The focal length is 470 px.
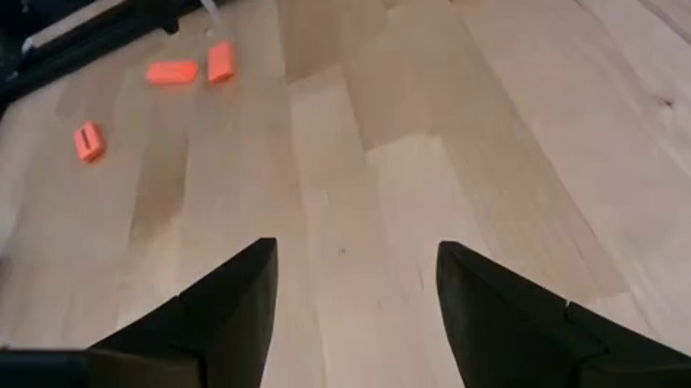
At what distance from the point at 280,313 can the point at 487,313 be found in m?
0.196

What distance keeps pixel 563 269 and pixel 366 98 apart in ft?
0.577

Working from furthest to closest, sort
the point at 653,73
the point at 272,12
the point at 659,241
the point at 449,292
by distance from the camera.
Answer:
the point at 272,12, the point at 653,73, the point at 659,241, the point at 449,292

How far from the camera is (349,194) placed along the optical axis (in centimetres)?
29.5

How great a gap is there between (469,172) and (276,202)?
0.408 feet

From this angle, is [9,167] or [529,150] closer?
[529,150]

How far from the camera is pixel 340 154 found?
31.6 centimetres

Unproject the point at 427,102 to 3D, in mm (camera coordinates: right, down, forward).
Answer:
(53, -61, 314)

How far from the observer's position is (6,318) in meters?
0.344

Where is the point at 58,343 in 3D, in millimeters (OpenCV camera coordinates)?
(-198, 103, 312)

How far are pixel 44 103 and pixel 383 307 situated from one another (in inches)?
20.12

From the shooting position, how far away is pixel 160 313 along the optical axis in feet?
0.221

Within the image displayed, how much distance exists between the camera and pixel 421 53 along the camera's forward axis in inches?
13.54

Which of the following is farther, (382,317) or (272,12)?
(272,12)

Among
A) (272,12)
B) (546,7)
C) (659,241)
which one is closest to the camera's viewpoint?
(659,241)

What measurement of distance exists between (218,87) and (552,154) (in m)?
0.286

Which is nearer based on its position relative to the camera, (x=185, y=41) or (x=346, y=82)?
(x=346, y=82)

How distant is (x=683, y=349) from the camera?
193mm

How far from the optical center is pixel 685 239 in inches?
8.45

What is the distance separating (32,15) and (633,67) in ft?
11.286

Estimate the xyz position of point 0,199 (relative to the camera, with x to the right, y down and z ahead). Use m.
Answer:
(-0.349, 0.006, 0.448)

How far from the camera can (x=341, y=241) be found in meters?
0.277

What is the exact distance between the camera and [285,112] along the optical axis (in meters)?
0.362
